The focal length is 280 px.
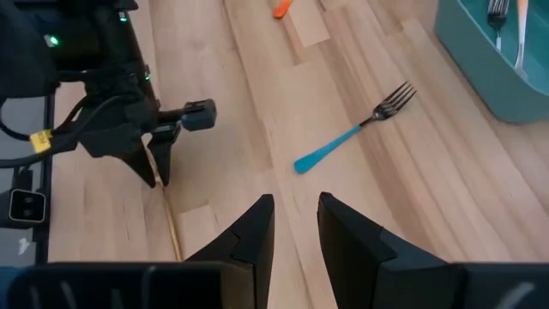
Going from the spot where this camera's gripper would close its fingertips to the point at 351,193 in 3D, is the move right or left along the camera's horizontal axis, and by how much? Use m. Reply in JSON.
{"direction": "right", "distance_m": 0.081}

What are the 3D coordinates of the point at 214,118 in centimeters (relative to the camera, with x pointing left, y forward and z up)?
(6.4, 30.7, 4.0)

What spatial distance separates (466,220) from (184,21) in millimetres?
503

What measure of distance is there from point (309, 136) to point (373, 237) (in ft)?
0.960

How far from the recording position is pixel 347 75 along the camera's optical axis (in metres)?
0.379

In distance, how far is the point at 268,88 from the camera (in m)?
0.396

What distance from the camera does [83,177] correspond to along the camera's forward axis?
1.334ft

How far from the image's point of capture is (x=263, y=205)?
9.4cm

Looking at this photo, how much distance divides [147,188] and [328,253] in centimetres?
34.4

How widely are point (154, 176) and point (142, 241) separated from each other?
3.34 inches

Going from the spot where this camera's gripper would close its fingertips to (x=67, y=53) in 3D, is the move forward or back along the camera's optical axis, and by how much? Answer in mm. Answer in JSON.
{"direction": "forward", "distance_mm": 110}

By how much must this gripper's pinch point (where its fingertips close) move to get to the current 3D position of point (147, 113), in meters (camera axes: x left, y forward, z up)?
(0.137, 0.172, 0.061)

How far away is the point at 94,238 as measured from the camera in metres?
0.369

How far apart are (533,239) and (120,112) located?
1.396 ft

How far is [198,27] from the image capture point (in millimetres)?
467

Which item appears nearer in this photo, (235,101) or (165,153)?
(165,153)

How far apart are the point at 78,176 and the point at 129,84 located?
0.228 meters

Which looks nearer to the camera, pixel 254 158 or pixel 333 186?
pixel 333 186

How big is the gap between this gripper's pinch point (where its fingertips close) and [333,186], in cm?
23.1

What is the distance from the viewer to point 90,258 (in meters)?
0.359

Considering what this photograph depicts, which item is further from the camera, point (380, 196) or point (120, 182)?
point (120, 182)

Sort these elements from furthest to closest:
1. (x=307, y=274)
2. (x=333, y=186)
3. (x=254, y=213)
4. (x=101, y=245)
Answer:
(x=101, y=245), (x=333, y=186), (x=307, y=274), (x=254, y=213)

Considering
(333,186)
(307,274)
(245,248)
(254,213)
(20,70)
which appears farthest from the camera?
(333,186)

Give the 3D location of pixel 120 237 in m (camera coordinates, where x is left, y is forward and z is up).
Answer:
(0.199, 0.362, -0.108)

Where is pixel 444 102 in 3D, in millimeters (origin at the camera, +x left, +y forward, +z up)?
(-212, 339, 65)

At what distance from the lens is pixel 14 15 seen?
0.183 meters

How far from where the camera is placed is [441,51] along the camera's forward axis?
36.2cm
